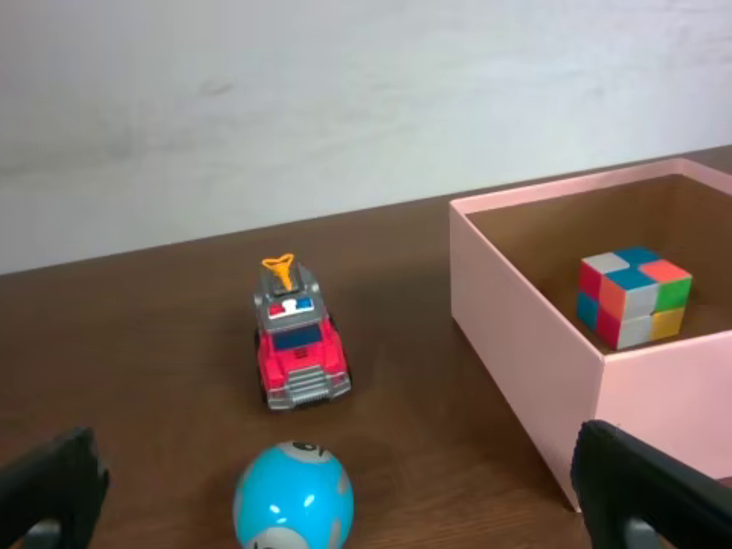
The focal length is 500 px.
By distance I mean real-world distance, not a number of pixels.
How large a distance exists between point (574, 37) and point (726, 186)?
1.036 ft

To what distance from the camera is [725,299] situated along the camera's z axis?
1.224 feet

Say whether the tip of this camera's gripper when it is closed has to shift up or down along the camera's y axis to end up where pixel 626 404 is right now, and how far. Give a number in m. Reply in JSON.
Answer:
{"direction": "down", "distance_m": 0.024}

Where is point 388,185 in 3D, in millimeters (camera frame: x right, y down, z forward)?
(27, -113, 632)

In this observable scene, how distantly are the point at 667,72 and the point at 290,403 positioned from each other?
0.616 m

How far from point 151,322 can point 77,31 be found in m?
0.313

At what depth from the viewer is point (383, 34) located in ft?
1.793

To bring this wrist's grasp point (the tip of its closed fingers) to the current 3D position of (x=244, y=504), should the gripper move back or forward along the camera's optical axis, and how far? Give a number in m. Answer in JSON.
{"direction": "forward", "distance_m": 0.135}

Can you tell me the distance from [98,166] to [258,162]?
0.184 m

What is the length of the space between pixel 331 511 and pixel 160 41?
498 mm

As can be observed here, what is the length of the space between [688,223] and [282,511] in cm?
36.0

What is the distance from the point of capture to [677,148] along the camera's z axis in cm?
68.0

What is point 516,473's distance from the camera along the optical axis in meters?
0.286

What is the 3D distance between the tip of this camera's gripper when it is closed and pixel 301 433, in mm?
246

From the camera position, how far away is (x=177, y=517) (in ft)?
0.920

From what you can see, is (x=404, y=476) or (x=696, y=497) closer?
(x=696, y=497)

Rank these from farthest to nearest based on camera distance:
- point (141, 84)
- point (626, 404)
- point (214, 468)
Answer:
point (141, 84)
point (214, 468)
point (626, 404)

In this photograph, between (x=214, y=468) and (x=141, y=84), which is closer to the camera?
(x=214, y=468)

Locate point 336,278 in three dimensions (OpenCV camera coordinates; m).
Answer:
(-0.031, 0.004, 0.497)

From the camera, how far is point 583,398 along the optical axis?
0.753 ft

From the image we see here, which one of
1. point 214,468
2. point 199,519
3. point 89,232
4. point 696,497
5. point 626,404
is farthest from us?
point 89,232

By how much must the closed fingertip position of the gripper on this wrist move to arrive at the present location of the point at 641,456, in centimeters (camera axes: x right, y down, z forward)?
(4.8, -0.6, -1.7)

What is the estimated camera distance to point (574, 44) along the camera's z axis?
0.590 m

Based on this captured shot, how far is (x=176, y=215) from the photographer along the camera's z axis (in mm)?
602

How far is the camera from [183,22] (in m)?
0.507

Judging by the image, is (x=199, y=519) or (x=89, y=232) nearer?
(x=199, y=519)

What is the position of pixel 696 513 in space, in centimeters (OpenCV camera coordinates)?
(4.3, 3.1, 6.6)
